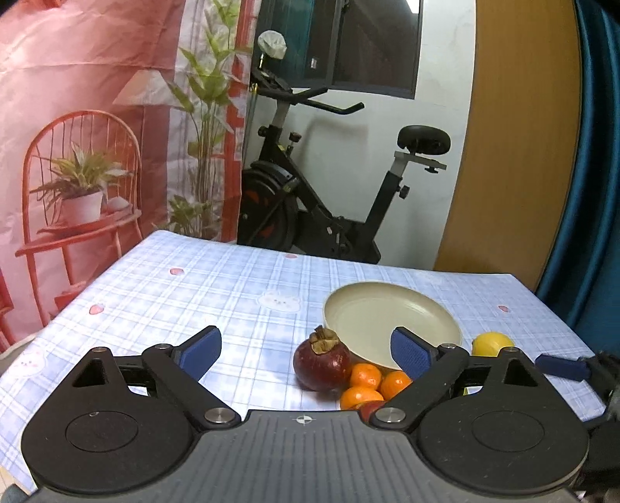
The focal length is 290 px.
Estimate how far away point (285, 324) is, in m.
0.38
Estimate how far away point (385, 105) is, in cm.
117.8
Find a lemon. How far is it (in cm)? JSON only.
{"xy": [492, 343], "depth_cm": 29.1}
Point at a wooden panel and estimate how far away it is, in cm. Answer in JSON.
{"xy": [515, 136], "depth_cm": 51.6}
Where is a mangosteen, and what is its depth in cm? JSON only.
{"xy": [322, 364], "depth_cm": 25.7}
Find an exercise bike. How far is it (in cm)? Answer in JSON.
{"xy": [300, 183], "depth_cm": 122.9}
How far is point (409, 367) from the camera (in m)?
0.11
